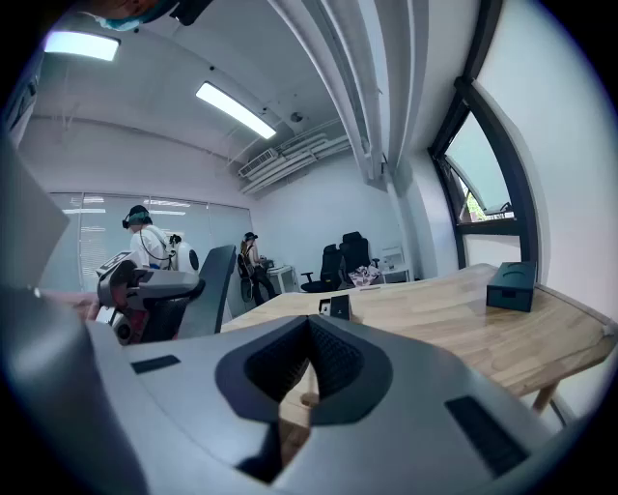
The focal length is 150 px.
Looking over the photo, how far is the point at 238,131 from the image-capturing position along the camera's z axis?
2320 millimetres

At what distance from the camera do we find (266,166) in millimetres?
2778

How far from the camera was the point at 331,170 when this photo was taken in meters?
2.828

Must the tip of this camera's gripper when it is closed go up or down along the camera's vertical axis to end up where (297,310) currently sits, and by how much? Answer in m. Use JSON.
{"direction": "down", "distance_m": 0.296}

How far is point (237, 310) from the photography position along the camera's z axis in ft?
8.916

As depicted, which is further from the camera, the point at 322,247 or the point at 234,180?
the point at 234,180

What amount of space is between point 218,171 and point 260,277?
2.629 metres

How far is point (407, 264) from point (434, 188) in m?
1.189

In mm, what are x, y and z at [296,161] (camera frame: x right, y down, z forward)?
(-230, -1680, 2732)

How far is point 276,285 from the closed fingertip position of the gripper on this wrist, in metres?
3.375

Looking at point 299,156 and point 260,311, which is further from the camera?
point 299,156

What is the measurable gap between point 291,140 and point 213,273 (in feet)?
10.233

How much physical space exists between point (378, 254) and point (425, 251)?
916mm

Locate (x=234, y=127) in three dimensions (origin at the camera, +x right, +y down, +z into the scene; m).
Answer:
(-1.410, -2.242, 2.170)

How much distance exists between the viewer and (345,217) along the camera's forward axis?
2.753 meters

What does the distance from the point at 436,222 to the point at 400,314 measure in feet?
4.393

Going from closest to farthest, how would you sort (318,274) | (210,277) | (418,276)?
(210,277) < (418,276) < (318,274)

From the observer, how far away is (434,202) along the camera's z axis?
1211 millimetres

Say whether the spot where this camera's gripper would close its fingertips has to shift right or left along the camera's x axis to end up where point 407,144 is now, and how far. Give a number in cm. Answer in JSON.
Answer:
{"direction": "right", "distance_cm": 102.7}

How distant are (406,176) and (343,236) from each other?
145.0 cm

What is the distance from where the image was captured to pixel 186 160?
2.215m

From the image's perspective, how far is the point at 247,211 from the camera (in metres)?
3.613

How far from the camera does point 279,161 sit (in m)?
2.687

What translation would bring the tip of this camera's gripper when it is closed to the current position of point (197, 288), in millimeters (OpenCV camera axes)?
(-126, 0, 42)

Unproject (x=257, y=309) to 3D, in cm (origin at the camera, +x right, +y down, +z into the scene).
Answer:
(-33.2, 42.3, 88.3)

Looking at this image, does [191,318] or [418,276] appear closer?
[191,318]

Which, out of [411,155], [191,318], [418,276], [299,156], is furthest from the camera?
[299,156]
